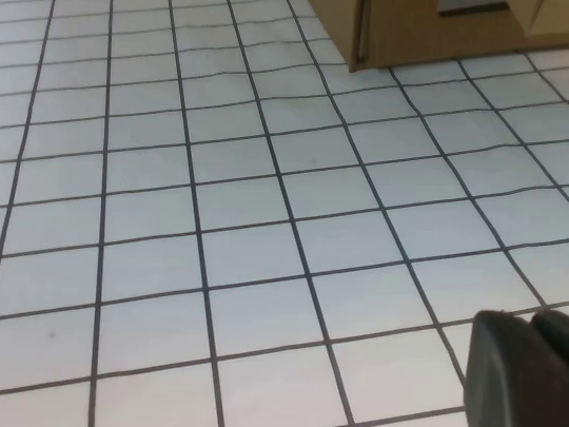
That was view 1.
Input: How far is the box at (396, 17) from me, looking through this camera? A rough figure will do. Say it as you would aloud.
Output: Forty-one centimetres
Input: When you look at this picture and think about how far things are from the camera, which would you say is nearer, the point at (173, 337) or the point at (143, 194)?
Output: The point at (173, 337)
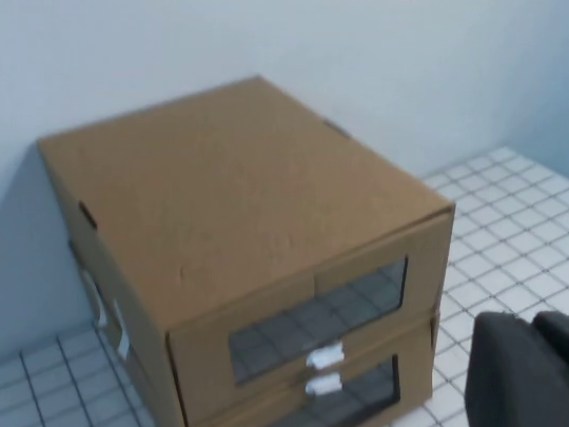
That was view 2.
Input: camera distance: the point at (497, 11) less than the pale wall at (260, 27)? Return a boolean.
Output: False
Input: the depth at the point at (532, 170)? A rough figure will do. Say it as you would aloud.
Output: One hundred four centimetres
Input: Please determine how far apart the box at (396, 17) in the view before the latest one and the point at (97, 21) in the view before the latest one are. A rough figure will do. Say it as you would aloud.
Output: Twenty-four centimetres
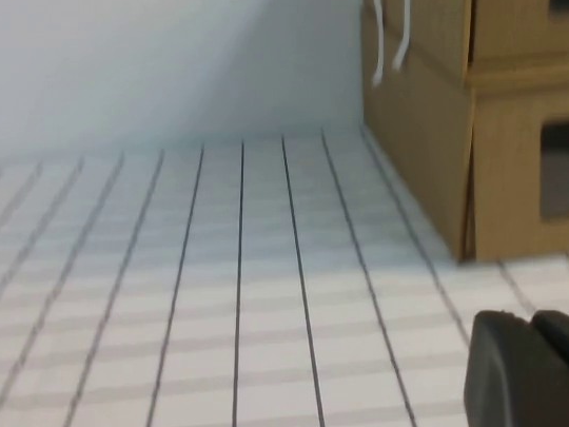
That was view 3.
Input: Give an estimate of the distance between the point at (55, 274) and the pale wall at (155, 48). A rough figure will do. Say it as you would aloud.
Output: Thirty-one centimetres
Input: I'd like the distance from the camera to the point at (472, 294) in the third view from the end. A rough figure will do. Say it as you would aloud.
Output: Twenty-nine centimetres
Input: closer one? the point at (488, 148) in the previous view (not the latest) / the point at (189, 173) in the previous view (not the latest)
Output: The point at (189, 173) in the previous view (not the latest)
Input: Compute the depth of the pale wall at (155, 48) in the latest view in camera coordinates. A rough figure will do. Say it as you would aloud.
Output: Seventy-two centimetres
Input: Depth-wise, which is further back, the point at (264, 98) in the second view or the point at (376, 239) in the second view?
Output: The point at (264, 98) in the second view
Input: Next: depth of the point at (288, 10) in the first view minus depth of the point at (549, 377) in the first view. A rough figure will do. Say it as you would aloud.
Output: Forty-three centimetres
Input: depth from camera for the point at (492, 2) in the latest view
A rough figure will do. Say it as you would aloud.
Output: Thirty-nine centimetres
